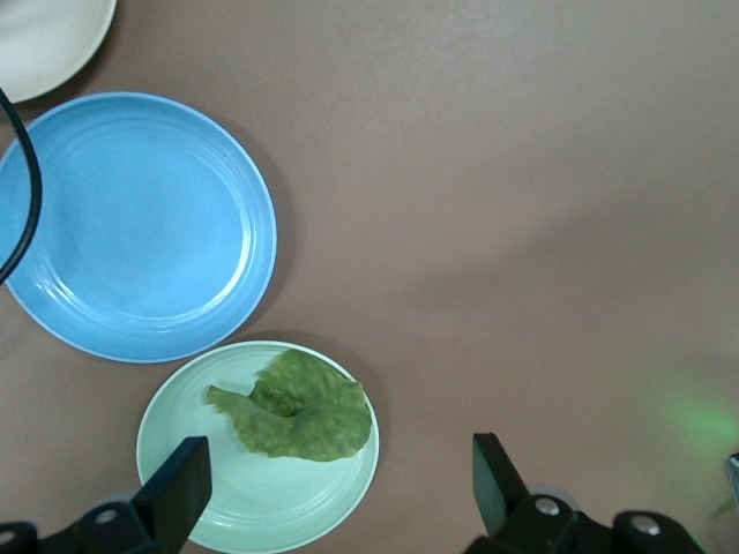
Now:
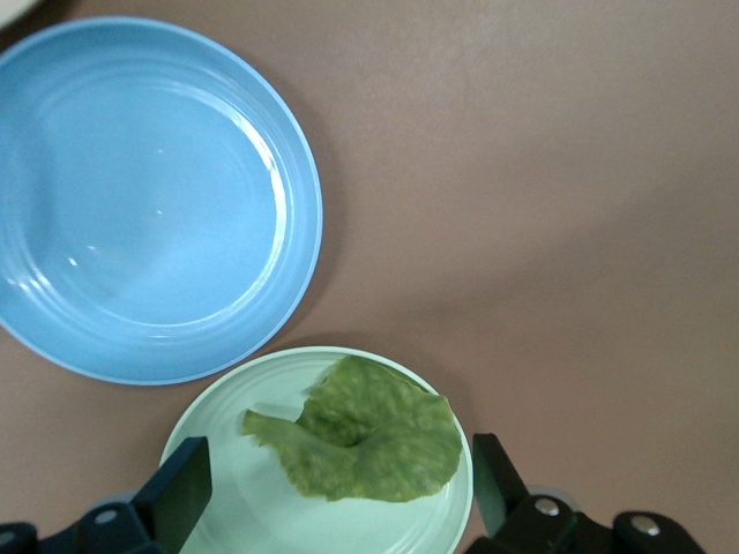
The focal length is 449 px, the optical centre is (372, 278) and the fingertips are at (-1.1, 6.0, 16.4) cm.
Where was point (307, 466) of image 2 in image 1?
[254, 430]
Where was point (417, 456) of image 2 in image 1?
[339, 427]
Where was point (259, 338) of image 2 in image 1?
[223, 332]
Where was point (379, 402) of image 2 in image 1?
[312, 384]
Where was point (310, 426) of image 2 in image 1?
[258, 400]
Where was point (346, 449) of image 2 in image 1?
[285, 418]
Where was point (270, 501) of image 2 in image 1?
[224, 455]
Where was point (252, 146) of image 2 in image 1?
[225, 187]
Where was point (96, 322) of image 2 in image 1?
[100, 314]
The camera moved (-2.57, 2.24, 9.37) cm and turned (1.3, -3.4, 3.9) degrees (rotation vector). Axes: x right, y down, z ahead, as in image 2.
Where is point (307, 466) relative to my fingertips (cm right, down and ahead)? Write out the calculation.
In image 1: (254, 430)
Lens distortion: small
Corrected for the turn = (254, 430) rotated by (-1.3, 3.4, -3.9) degrees = (292, 446)
Disparity in y = 446 - 466 = -20 px
Pixels from centre = 446 - 278 = 168 px
Depth = (focal length × move down - pixels from centre × move ahead) / disparity = (449 × 2.24 - 168 × 9.37) / (-20) = (1005.76 - 1574.16) / (-20) = -568.4 / (-20) = 28.4 cm
Right of the camera = (x - centre x) × depth / focal length = (307 - 372) × 28.4 / 449 = -4.1 cm
Down from the camera = (y - centre y) × depth / focal length = (466 - 278) × 28.4 / 449 = 11.9 cm
From the fingertips = (right, down, depth) - fingertips = (-4.1, 11.9, 28.4) - (-1.1, 6.0, 16.4) = (-3.0, 5.9, 12.0) cm
Between the fingers? no
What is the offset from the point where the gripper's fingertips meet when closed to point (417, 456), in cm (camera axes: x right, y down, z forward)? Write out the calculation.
In image 1: (339, 427)
Lens distortion: small
Corrected for the turn = (339, 427) rotated by (-1.3, 3.4, -3.9) degrees = (376, 439)
Disparity in x = 376 - 417 = -41 px
Pixels from centre = 376 - 372 = 4 px
Depth = (focal length × move right - pixels from centre × move ahead) / disparity = (449 × (-2.57) - 4 × 9.37) / (-41) = (-1153.93 - 37.48) / (-41) = -1191.41 / (-41) = 29.1 cm
Right of the camera = (x - centre x) × depth / focal length = (417 - 372) × 29.1 / 449 = 2.9 cm
Down from the camera = (y - centre y) × depth / focal length = (456 - 278) × 29.1 / 449 = 11.5 cm
From the fingertips = (right, down, depth) - fingertips = (2.9, 11.5, 29.1) - (-1.1, 6.0, 16.4) = (4.0, 5.5, 12.7) cm
Between the fingers? no
